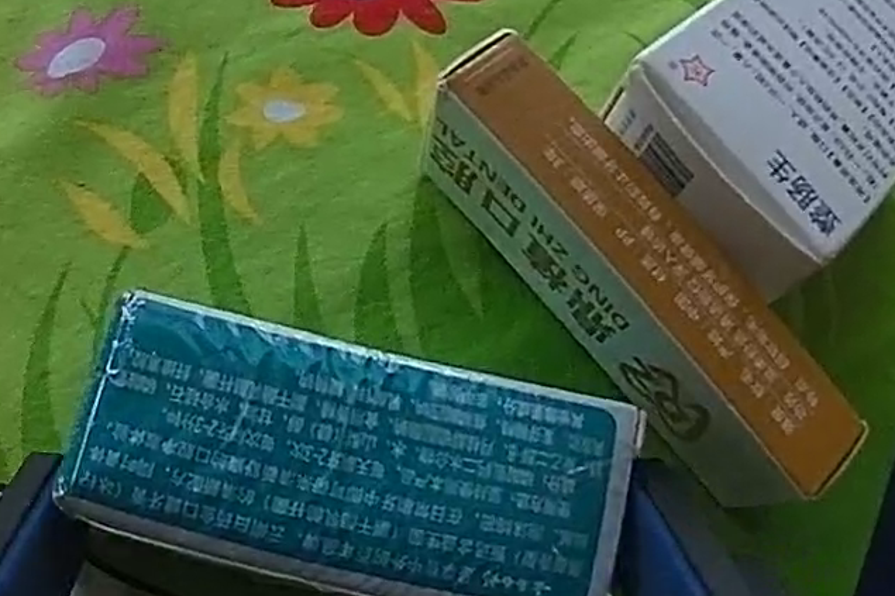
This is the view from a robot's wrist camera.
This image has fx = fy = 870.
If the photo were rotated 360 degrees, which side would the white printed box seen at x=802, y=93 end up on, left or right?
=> right
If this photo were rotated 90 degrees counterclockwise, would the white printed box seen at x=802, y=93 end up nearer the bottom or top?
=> top
